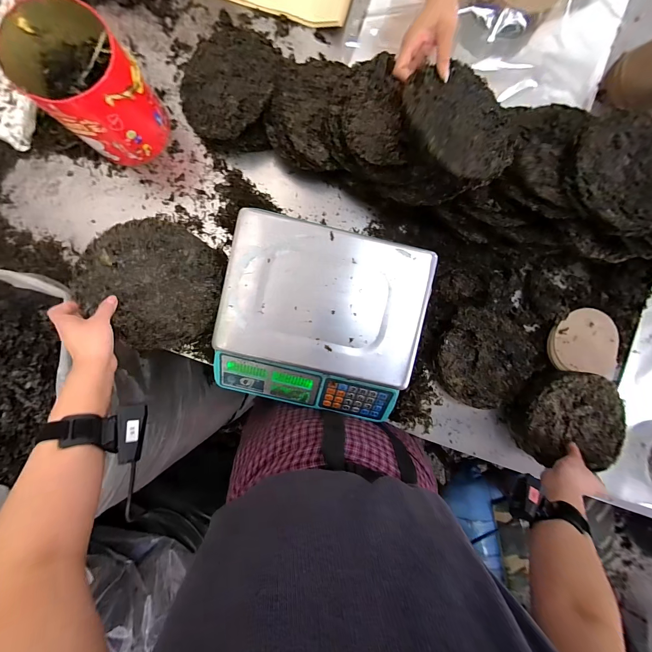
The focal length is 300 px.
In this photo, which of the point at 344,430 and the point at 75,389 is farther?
the point at 344,430

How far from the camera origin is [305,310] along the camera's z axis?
484 millimetres

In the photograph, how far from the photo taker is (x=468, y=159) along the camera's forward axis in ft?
1.45

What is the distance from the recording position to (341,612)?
0.21 m

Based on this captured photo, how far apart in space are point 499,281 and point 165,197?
0.73 metres

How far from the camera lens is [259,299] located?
48.4 cm

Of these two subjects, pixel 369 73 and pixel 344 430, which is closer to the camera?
pixel 344 430

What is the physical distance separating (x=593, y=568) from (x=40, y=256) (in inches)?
41.54

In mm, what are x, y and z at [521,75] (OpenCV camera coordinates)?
(417, -535, 639)

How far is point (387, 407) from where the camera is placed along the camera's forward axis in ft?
1.79

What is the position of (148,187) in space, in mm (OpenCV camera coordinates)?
(-377, -293, 635)

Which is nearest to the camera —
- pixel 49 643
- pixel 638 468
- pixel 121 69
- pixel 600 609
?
pixel 49 643

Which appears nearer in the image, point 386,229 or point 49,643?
point 49,643

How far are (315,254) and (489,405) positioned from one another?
1.589ft

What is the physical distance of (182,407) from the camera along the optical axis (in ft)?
2.60

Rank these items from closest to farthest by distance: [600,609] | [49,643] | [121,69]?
[49,643] → [600,609] → [121,69]

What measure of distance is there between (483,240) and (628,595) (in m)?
2.21

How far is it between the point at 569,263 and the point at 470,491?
69.7 centimetres

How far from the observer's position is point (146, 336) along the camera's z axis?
0.47 meters

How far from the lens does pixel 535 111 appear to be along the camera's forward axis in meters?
0.52

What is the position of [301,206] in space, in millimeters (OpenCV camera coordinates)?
(-54, -260, 650)

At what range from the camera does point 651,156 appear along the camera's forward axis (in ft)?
1.59

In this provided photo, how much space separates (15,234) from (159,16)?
54.6 centimetres
